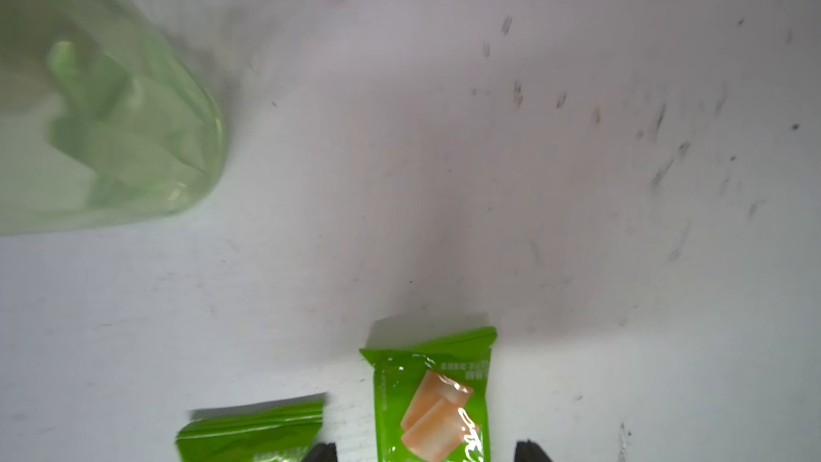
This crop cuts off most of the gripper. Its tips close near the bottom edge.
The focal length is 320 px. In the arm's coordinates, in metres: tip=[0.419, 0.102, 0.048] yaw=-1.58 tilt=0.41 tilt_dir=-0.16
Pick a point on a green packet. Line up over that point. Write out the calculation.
Green packet: at (432, 418)
Spot straight below the gripper: (419, 418)
Gap right in the picture ≈ 0.005 m
Gap up in the picture ≈ -0.001 m
Picture right, in the arm's axes = (cos(yaw), sin(yaw)) = (cos(-1.58), sin(-1.58)) = (-0.009, -1.000)
Picture up, in the arm's axes = (-sin(yaw), cos(yaw)) = (1.000, -0.009)
Move = gap right · picture right + gap up · picture up = 0.005 · (-0.009, -1.000) + (-0.001) · (1.000, -0.009) = (-0.001, -0.005) m
Goal = tip + move = (0.419, 0.102) + (-0.001, -0.005) = (0.418, 0.097) m
Length of the move = √((-0.001)² + (-0.005)²) = 0.005 m
Lined up to begin with (within 0.02 m)? 0.005 < 0.02, so yes
